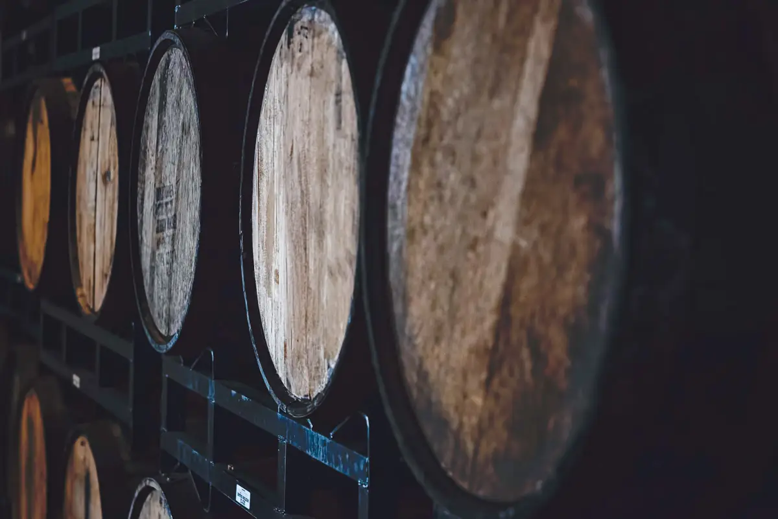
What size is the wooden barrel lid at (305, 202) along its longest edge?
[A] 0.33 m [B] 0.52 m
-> B
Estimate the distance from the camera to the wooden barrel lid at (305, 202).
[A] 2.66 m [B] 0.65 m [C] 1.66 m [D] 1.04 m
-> C
